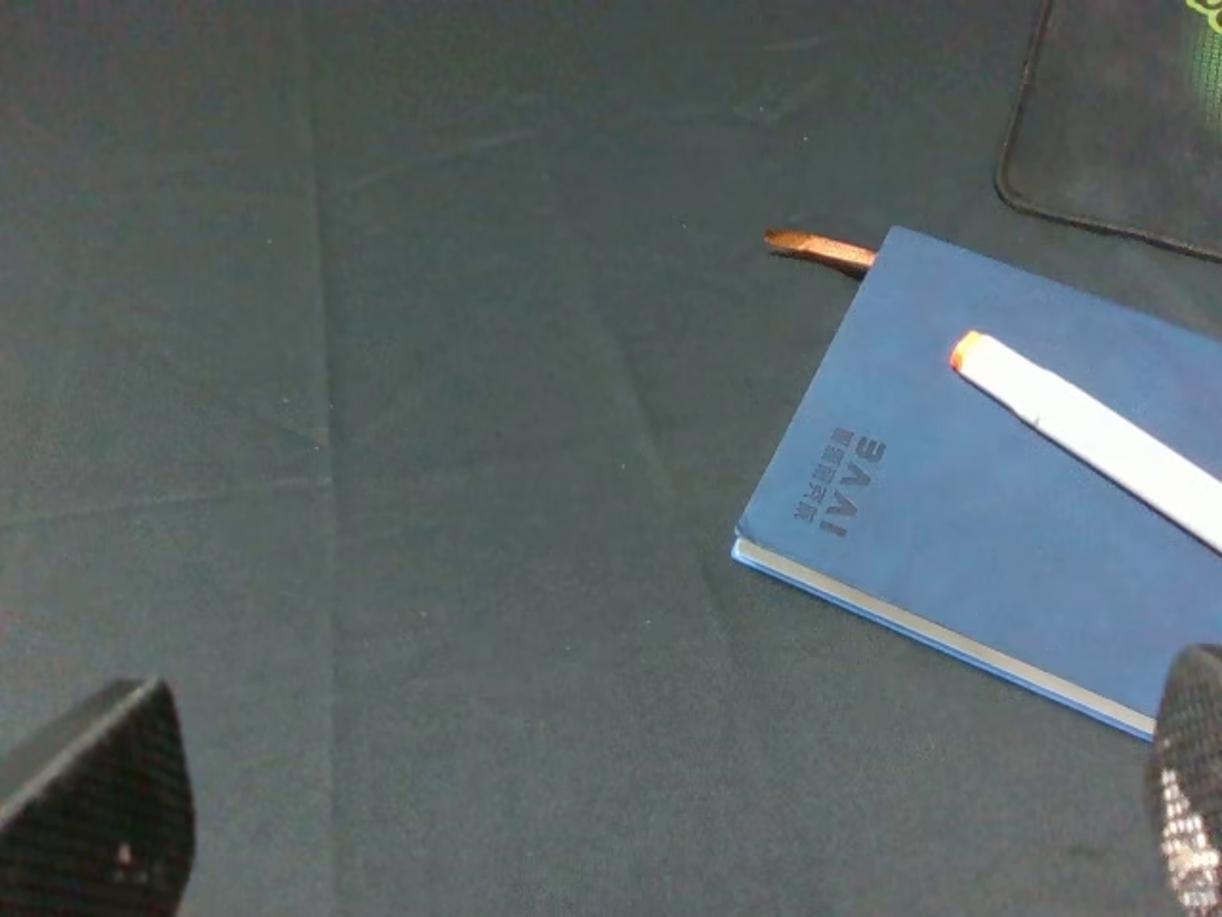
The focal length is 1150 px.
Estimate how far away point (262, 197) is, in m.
0.477
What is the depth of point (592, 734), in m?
0.359
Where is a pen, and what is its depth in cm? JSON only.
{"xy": [1054, 405], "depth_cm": 38.9}
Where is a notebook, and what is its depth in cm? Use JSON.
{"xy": [909, 505], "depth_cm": 38.2}
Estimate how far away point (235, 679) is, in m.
0.368
